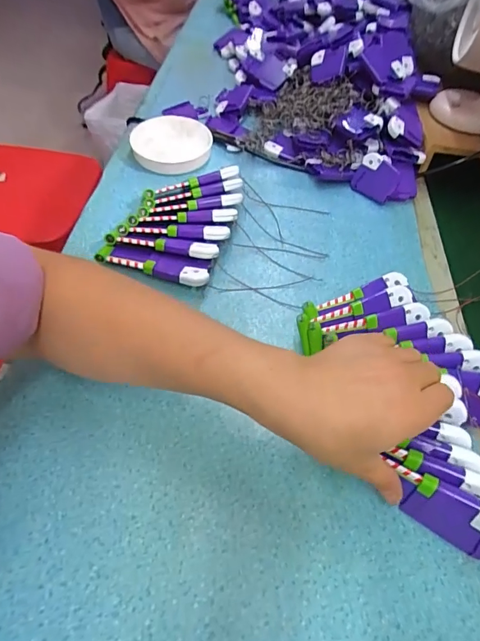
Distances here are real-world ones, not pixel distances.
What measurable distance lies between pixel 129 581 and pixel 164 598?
26 millimetres

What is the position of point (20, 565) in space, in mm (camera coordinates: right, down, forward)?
(-146, 163, 308)

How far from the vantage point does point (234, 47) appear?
0.766 meters

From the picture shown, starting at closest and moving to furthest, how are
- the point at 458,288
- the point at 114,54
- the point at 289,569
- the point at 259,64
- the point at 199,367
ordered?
the point at 199,367 < the point at 289,569 < the point at 458,288 < the point at 259,64 < the point at 114,54

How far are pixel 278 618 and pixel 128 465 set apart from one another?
0.149 metres

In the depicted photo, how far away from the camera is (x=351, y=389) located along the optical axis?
0.869ft

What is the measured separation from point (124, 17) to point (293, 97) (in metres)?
1.002

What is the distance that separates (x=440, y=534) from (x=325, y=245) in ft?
1.021

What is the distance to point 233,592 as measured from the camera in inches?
11.87

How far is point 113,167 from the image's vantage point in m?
0.561

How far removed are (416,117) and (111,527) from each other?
0.614m

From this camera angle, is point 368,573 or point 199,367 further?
point 368,573

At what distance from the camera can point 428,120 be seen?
1.947 feet

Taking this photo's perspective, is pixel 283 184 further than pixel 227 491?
Yes

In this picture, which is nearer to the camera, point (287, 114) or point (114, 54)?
point (287, 114)

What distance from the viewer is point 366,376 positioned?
273mm

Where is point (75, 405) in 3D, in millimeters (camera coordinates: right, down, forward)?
(-138, 70, 375)

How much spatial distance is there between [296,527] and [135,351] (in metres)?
0.177

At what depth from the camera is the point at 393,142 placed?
21.77 inches

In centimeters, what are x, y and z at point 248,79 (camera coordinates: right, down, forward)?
(1.5, -40.4, 68.8)

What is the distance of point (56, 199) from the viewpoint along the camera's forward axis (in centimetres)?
101.5

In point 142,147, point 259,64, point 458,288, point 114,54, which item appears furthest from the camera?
point 114,54

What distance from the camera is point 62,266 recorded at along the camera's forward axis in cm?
31.4
